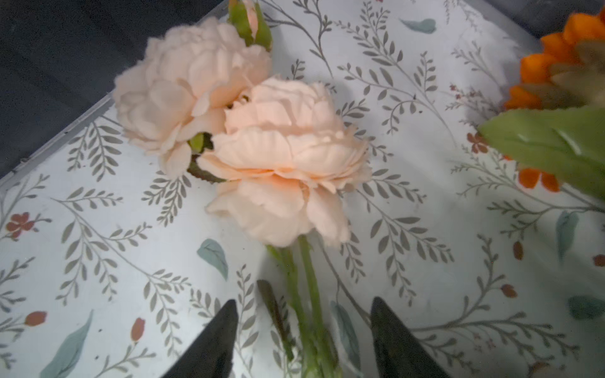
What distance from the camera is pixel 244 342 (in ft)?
0.36

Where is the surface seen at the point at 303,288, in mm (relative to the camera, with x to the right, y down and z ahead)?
(0, 50, 115)

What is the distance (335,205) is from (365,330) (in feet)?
0.24

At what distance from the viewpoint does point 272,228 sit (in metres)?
0.08

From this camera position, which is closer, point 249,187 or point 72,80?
point 249,187

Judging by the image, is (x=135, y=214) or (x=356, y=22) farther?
(x=356, y=22)

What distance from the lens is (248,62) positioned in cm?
8.8

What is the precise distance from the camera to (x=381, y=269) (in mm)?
120

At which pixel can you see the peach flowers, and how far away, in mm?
[281, 164], 78 mm

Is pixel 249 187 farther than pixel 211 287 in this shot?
No

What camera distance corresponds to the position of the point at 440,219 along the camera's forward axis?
12.8 cm

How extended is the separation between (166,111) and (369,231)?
4.46 inches

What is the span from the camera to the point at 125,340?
0.11m

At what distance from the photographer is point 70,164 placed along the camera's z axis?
12.4 centimetres

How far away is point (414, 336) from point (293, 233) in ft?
0.30

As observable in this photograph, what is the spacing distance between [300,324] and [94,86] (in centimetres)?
22.8

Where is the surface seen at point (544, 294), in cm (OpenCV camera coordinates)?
(14.0, 5.7, 12.2)

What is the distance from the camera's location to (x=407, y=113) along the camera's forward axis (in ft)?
0.47
